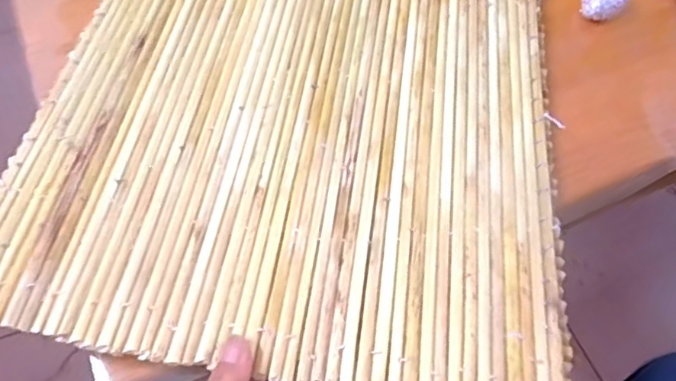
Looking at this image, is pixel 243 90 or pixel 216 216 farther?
pixel 243 90

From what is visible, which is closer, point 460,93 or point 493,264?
point 493,264

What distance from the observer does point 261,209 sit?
1.279 feet

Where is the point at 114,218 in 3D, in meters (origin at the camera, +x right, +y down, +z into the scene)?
(-0.142, 0.018, 0.381)

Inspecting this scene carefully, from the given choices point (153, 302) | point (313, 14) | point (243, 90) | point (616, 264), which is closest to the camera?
point (153, 302)

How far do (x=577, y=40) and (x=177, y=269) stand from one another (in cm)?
39.0

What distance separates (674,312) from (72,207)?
78.8cm

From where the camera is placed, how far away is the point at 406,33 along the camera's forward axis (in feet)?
1.568

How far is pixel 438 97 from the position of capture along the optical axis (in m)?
0.442

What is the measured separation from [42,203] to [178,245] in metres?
0.092

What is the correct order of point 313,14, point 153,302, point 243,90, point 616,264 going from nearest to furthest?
point 153,302, point 243,90, point 313,14, point 616,264

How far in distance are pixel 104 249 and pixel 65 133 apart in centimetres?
9.4

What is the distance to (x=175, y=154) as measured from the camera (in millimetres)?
408

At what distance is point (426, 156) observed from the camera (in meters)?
0.416

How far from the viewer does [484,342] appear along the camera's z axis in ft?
1.144

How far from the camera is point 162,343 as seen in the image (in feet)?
1.121

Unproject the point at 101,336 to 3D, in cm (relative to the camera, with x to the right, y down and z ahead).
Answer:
(-13.3, 8.3, 34.1)

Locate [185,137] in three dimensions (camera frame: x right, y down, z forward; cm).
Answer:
(-10.5, -3.7, 41.5)

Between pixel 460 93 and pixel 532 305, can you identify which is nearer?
pixel 532 305

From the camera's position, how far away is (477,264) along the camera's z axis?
14.76 inches

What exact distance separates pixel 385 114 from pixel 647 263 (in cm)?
60.0

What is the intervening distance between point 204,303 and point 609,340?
647mm

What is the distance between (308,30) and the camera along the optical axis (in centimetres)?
47.5
